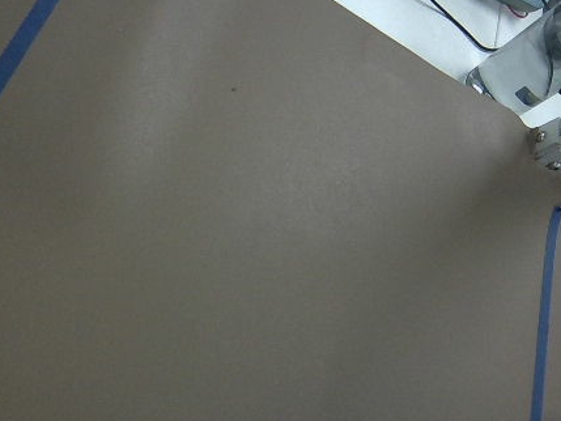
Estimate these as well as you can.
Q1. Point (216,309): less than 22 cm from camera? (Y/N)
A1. N

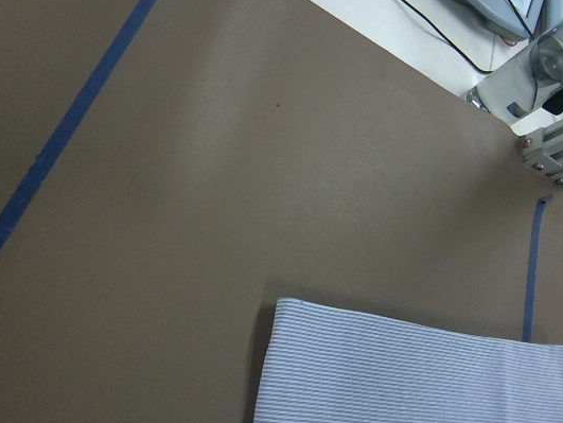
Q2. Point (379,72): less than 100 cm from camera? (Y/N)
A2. Y

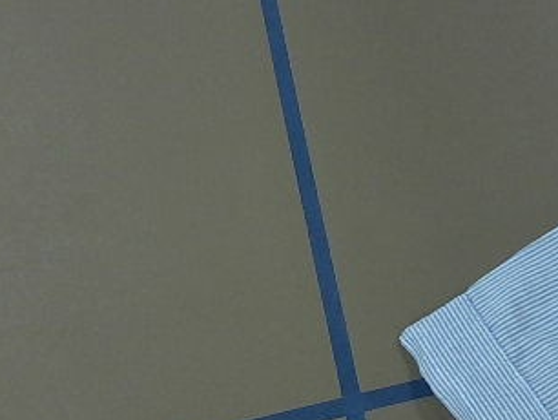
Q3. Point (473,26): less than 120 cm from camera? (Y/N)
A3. Y

